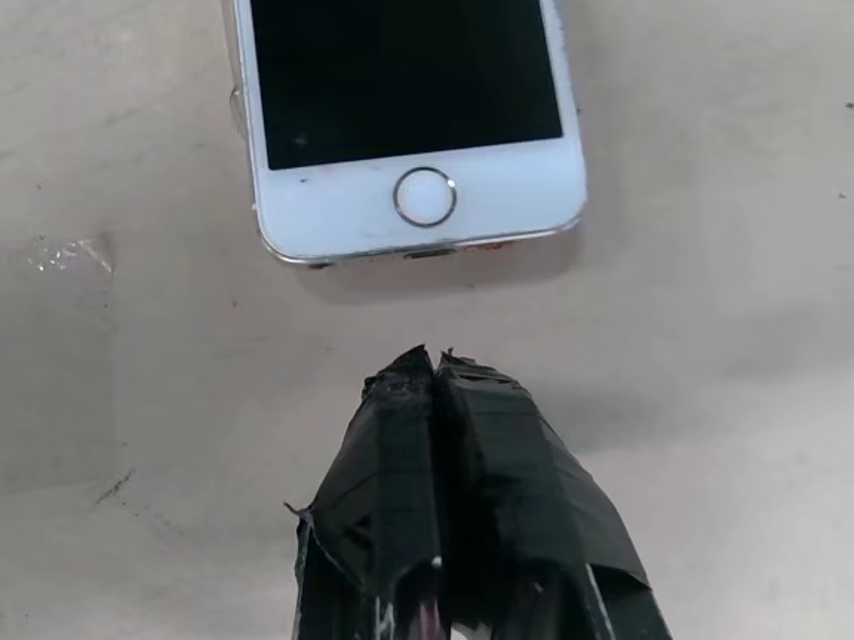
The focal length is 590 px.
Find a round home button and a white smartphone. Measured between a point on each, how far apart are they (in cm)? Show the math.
Round home button: pixel (424, 193), depth ≈ 10.1 cm
White smartphone: pixel (411, 114), depth ≈ 10.1 cm
Difference in the image plane ≈ 1.4 cm
Depth difference = 10.1 − 10.1 = 0.0 cm
Total distance = √(difference in the image plane² + depth difference²) = √(1.4² + 0.0²) = 1.4 cm
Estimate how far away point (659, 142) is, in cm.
11.6
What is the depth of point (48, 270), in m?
0.11
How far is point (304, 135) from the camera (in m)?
0.10
